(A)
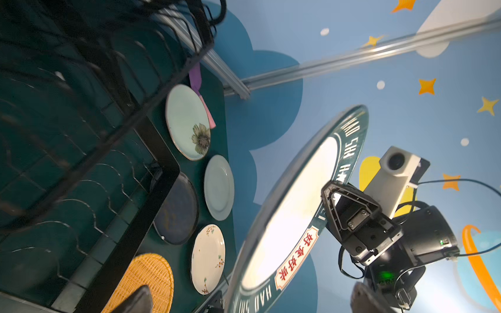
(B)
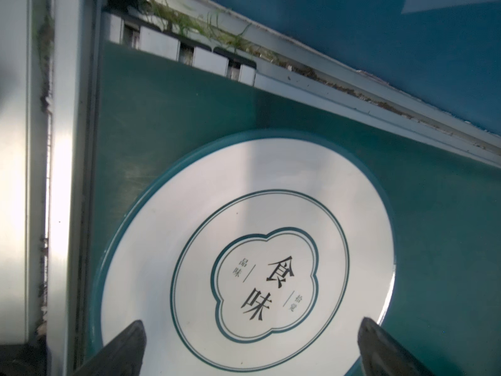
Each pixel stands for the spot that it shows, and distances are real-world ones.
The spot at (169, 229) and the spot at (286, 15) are 5.9 inches apart.
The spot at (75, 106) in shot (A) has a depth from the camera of 12.6 inches.
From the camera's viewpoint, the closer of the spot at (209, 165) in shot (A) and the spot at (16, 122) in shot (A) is the spot at (16, 122) in shot (A).
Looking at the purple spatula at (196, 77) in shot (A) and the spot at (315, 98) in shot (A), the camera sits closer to the purple spatula at (196, 77) in shot (A).
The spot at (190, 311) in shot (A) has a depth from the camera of 20.0 inches.
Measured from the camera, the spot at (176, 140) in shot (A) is 20.8 inches away.
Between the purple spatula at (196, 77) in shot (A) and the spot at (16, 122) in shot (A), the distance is 17.3 inches.
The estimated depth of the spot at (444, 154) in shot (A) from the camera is 26.1 inches.
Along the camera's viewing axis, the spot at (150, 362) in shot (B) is 5.1 inches out.
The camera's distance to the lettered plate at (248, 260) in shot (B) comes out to 5.6 inches.
